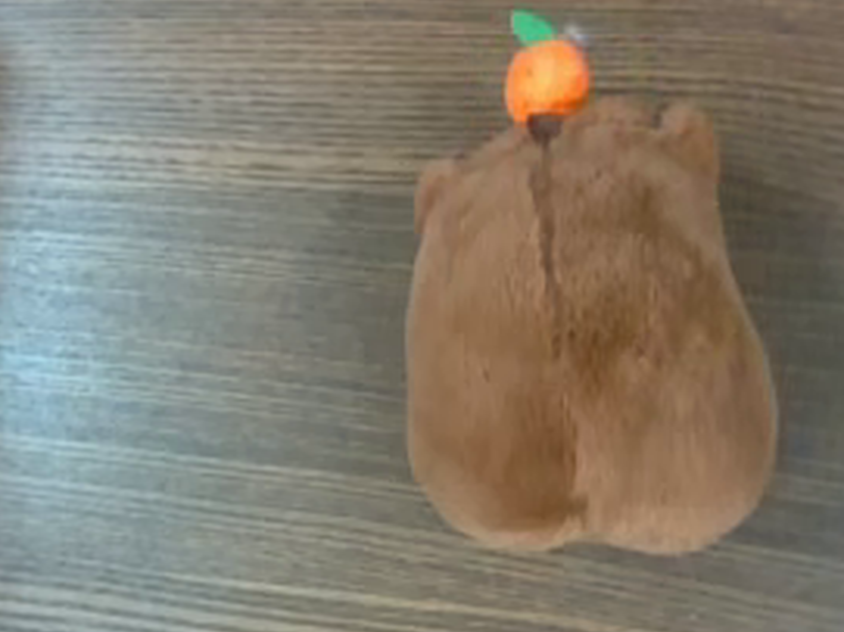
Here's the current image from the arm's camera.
Q1. Ignore everything else; how wide is the plush near x=590, y=381 in cm?
A1. Approx. 7.4cm

Q2. camera to the plush near x=590, y=381 distance pls
Use cm.
A2. Approx. 20.2cm

